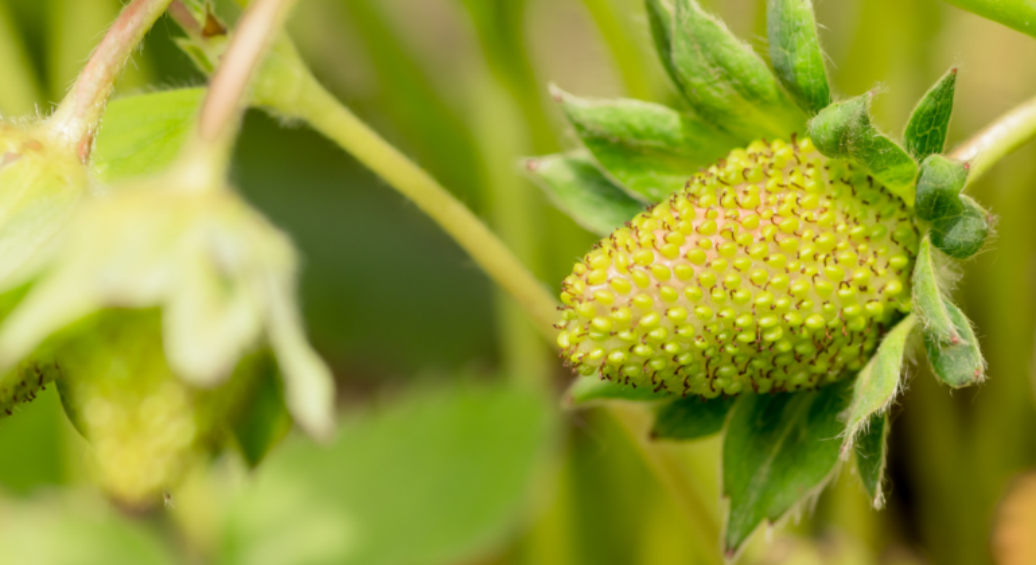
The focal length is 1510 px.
<question>What's the unripe green strawberry at 744,279's width? Measure in m. Digits only.</question>
<answer>0.013</answer>
<question>How much jaw opening does the green leaf at 778,455 require? Measure in m. Digits only.</question>
<answer>0.007</answer>
<question>How far away does the green leaf at 778,455 sit from the point where this was shot? Measure in m. Digits only.</question>
<answer>0.091</answer>
<question>Please estimate the real-world length of the unripe green strawberry at 744,279, taking its longest visible dimension. Measure in m. Digits only.</question>
<answer>0.021</answer>
